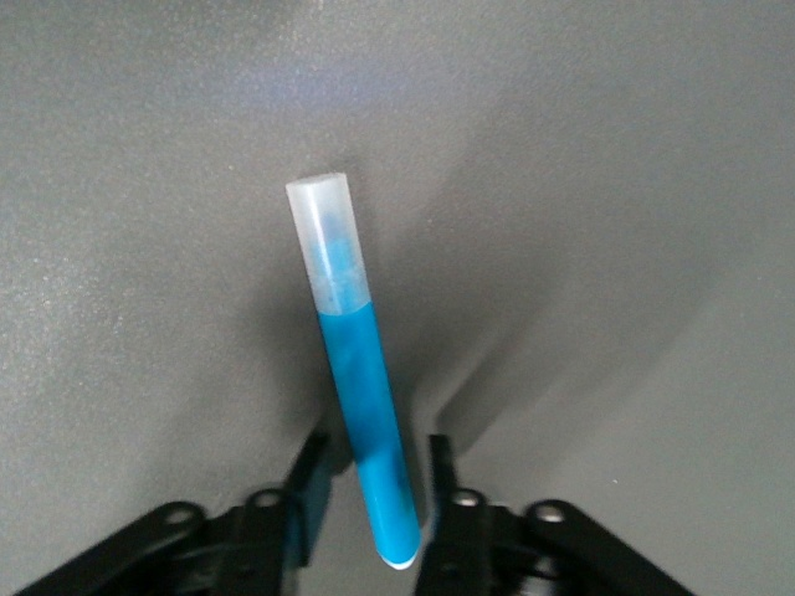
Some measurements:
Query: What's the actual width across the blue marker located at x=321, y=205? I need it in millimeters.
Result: 14 millimeters.
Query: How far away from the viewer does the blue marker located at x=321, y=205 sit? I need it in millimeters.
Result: 117 millimeters.
